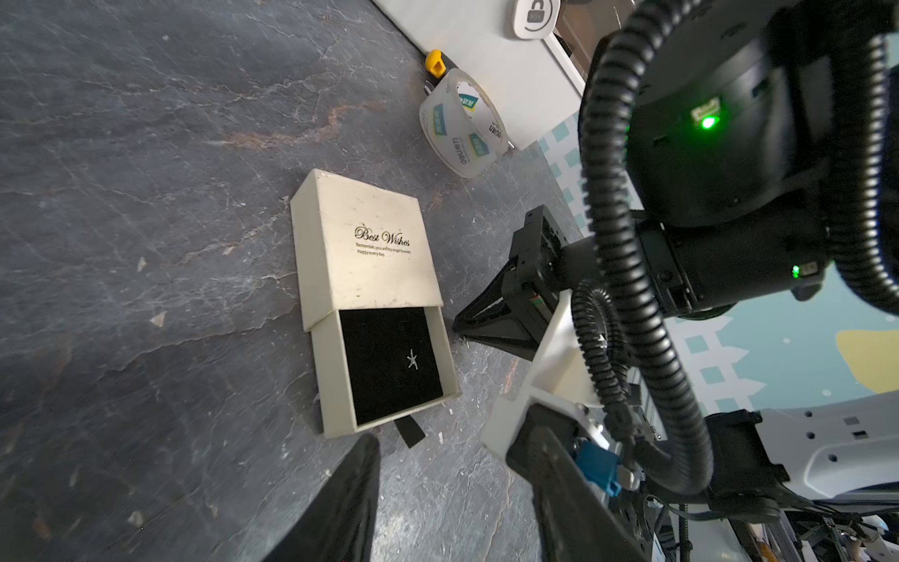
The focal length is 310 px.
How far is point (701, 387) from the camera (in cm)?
61.4
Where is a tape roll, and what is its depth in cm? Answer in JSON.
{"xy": [460, 120], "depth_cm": 32.8}
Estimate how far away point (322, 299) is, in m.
0.16
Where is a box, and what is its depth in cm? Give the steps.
Location: (370, 291)
Opposite edges: (346, 178), (393, 419)
Apparent size = sqrt((393 - 346)^2 + (419 - 178)^2) = 246 px
True size ≈ 13.3 cm
Depth = focal length * true size / apparent size = 310 * 13.3 / 246 = 16.8 cm
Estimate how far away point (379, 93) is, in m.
0.32
